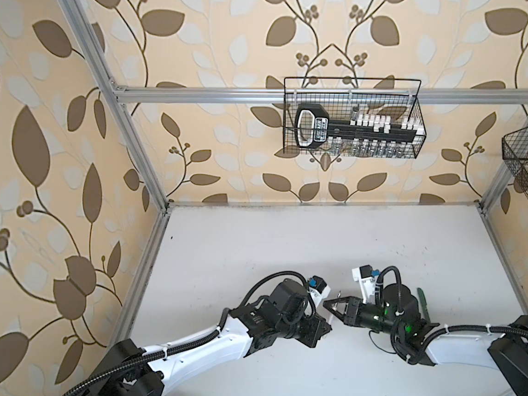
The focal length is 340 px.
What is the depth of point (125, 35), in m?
0.835
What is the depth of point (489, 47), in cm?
84.0
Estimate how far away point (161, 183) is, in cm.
120.3
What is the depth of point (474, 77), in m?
0.899
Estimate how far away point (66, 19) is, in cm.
78.0
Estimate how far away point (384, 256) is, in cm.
107.8
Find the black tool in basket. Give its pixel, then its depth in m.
(313, 129), 0.854 m
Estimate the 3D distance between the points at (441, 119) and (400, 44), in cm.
26.3
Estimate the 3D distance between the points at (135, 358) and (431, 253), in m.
0.912
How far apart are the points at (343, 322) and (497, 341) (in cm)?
32.8
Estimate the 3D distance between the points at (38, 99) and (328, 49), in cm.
65.8
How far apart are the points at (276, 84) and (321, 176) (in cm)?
34.7
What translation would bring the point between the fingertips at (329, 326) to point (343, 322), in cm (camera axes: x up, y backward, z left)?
2.4, 6.0, -2.9
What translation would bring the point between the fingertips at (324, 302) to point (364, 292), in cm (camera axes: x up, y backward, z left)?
3.4, 5.6, -9.0
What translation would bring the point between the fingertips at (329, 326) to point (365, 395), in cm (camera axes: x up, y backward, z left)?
-16.5, 0.5, -8.7
